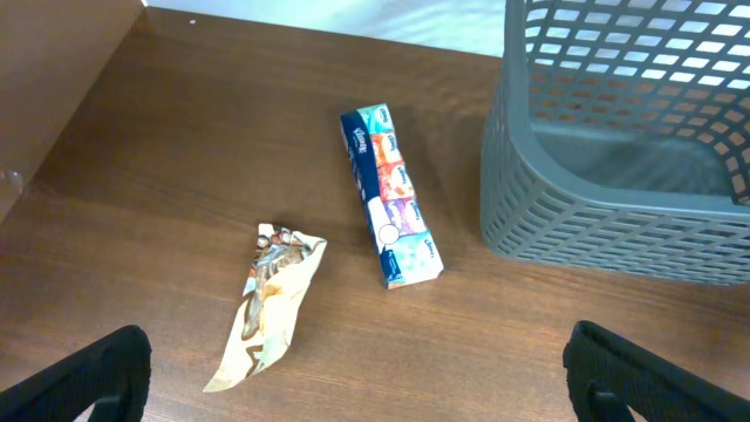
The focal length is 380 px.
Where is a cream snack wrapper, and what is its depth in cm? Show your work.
Location: (287, 251)
Edges: (243, 379), (294, 231)
Size in pixels = √((294 - 243)² + (379 - 231)²) = 157 px
True size ≈ 18.1 cm
Depth = focal length × true size / size in pixels = 380 × 18.1 / 157 = 43.8 cm
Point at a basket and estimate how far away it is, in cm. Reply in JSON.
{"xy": [615, 140], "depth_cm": 59.0}
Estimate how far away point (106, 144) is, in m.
0.61
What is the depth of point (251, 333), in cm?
44.0
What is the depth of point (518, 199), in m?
0.36
